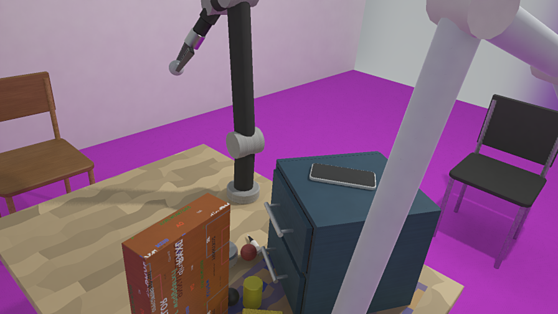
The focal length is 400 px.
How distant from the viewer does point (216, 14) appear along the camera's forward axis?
4.502 ft

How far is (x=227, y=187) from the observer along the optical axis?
4.139 ft

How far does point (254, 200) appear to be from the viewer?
1256mm

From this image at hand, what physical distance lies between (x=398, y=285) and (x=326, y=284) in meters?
0.188

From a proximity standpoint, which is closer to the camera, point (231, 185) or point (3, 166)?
point (231, 185)

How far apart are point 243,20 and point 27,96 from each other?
5.260 ft

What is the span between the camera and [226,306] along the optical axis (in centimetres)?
84.1

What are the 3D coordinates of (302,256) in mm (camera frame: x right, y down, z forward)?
(46, 198, 791)

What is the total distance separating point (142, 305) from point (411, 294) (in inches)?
23.79

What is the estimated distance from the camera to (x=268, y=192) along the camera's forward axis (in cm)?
131.8

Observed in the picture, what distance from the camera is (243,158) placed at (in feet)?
3.912

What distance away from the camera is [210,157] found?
1494 millimetres

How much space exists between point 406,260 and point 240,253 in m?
0.426

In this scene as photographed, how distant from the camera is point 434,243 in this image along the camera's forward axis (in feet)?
8.034

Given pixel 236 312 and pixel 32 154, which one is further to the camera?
pixel 32 154

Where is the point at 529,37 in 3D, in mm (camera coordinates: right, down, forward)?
(314, -150, 502)

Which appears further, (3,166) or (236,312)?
(3,166)
